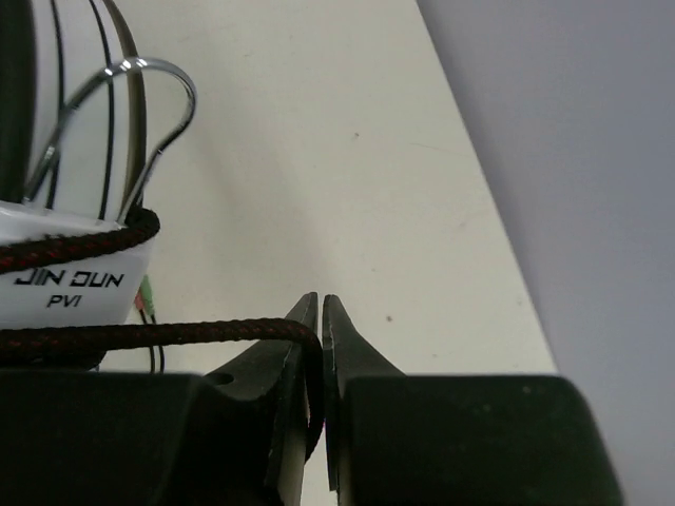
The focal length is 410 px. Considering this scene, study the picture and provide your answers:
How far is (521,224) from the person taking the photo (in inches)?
20.99

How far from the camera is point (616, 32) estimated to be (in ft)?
1.247

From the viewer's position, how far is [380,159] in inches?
18.60

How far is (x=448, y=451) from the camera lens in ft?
0.098

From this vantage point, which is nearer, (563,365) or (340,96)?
(340,96)

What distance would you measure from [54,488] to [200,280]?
354mm

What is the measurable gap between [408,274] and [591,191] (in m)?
0.219

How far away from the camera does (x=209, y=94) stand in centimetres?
39.3

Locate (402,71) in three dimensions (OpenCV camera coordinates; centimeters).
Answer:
(7.9, -23.2, 50.6)

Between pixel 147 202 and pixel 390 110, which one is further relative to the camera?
pixel 390 110

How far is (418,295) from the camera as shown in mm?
472

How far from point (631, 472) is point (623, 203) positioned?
1.165 feet

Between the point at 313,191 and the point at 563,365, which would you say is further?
the point at 563,365

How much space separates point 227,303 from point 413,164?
0.272m

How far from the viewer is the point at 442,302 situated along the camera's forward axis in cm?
48.6

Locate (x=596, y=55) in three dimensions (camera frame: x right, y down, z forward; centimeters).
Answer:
(25.3, -20.0, 40.0)

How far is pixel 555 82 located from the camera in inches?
17.31
